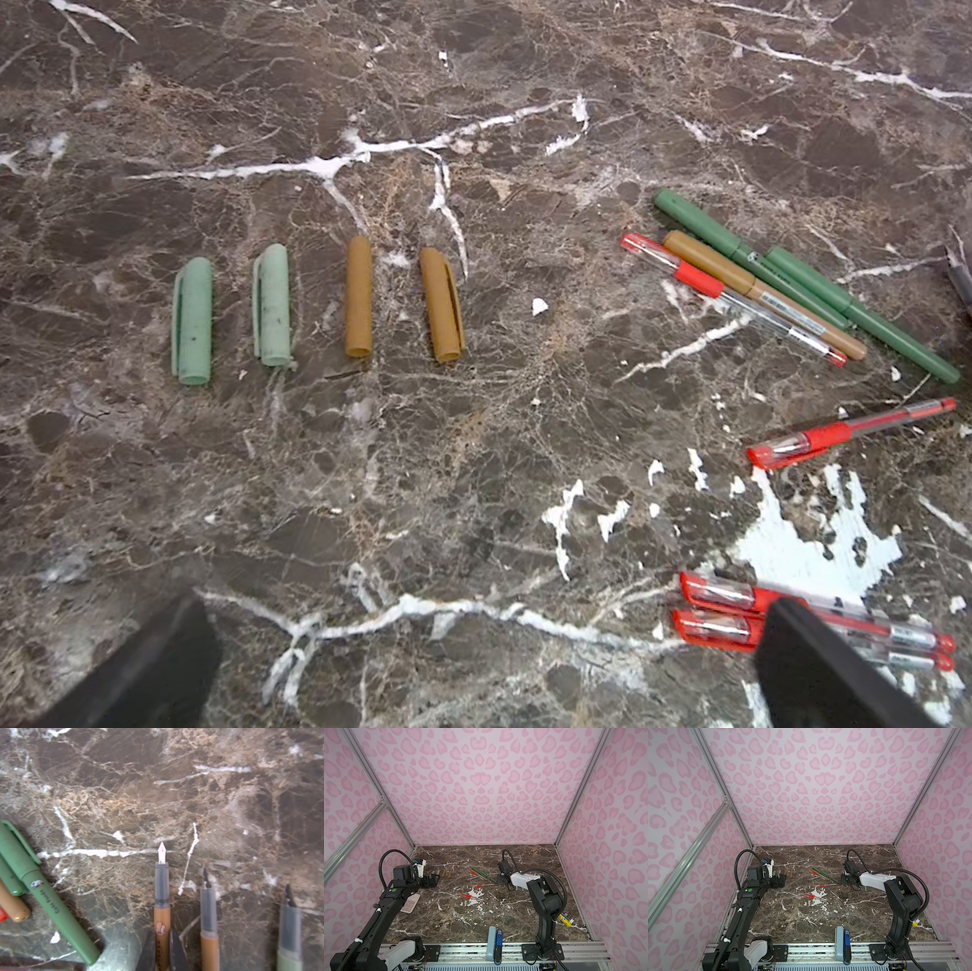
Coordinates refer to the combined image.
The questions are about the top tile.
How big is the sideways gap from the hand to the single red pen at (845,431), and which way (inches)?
Right 8.0 inches

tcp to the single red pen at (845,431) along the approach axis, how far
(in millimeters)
197 millimeters

